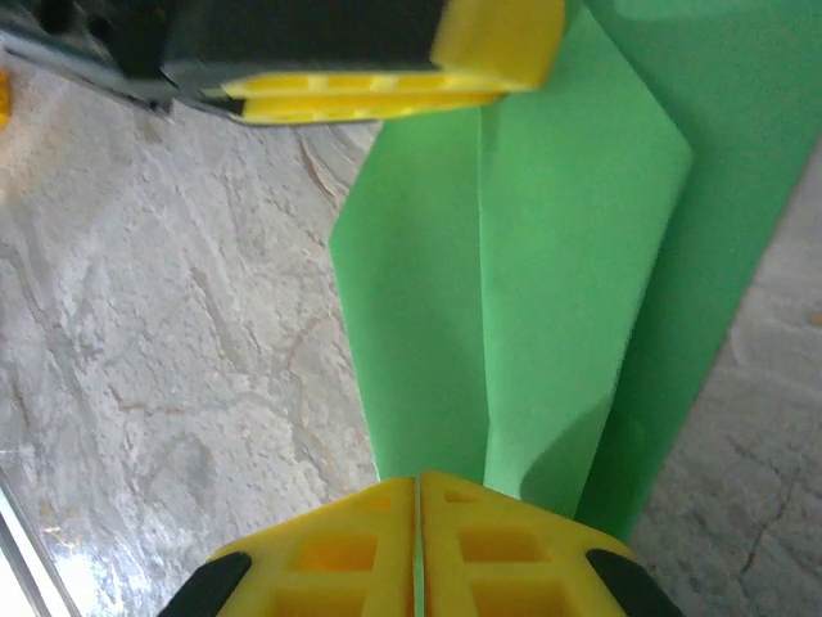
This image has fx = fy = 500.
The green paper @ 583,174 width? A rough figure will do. ~4 centimeters
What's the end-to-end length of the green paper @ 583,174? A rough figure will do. ~8 centimeters
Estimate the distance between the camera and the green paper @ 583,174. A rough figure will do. ~10 centimeters
